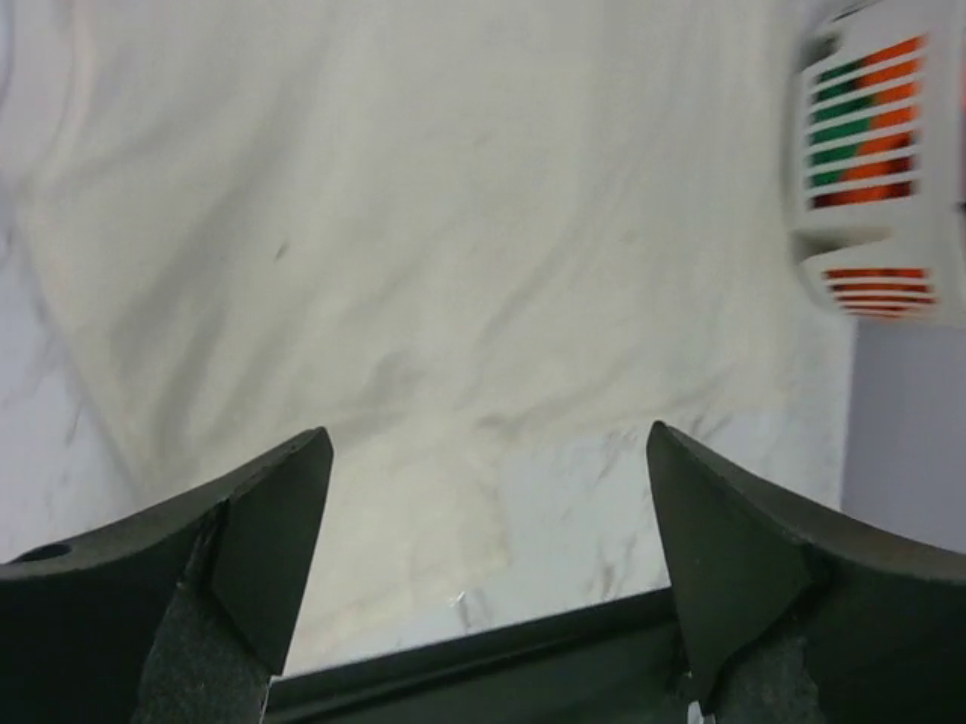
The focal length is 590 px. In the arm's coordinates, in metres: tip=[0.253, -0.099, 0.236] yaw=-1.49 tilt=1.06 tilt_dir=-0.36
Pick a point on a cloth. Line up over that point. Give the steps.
Cloth: pixel (447, 233)
Going straight down, the gripper lands at: (252, 408)
Error right in the image ≈ 0.121 m
Error up in the image ≈ 0.113 m
Image right, in the arm's axes = (cos(yaw), sin(yaw)) = (cos(-1.49), sin(-1.49)) = (0.081, -0.997)
Image up, in the arm's axes = (-sin(yaw), cos(yaw)) = (0.997, 0.081)
Move = error right · image right + error up · image up = 0.121 · (0.081, -0.997) + 0.113 · (0.997, 0.081) = (0.122, -0.111) m
New position = tip + move = (0.253, -0.099) + (0.122, -0.111) = (0.375, -0.210) m
Length of the move = √(0.122² + (-0.111)²) = 0.165 m
Lined up to begin with (within 0.02 m)? 0.165 ≥ 0.02, so no
